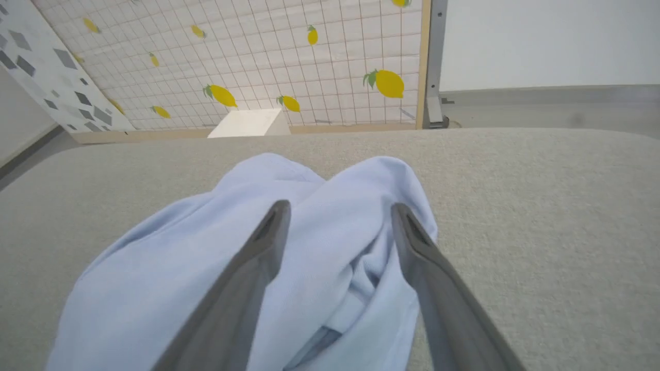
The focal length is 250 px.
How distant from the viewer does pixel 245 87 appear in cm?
80.9

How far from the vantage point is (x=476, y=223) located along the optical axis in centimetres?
20.8

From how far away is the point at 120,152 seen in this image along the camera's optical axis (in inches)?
16.07

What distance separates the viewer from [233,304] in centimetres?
6.5

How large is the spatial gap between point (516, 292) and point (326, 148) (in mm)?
227

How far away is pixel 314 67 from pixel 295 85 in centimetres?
8.8

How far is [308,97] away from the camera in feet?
2.562

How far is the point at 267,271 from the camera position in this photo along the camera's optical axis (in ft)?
0.266

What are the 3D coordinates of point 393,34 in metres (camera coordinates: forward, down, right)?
(0.595, -0.353, 0.153)

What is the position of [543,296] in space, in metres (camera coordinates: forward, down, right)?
(0.164, 0.075, 0.143)

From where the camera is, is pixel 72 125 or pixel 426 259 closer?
pixel 426 259

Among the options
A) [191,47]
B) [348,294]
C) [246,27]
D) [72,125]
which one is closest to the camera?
[348,294]

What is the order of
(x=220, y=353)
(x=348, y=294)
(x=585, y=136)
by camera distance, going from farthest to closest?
(x=585, y=136)
(x=348, y=294)
(x=220, y=353)

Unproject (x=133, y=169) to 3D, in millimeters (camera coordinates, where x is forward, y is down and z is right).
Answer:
(356, -20, -278)

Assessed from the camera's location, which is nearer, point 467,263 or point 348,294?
point 348,294

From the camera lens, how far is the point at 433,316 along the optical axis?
0.068m

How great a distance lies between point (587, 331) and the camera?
14.7 centimetres

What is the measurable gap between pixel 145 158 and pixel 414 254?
16.57 inches

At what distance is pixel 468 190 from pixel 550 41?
749 millimetres

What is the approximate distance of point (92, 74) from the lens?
0.914 meters

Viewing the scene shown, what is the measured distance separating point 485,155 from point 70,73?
1.395 m

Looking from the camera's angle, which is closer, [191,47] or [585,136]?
[585,136]

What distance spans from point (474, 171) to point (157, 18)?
906mm
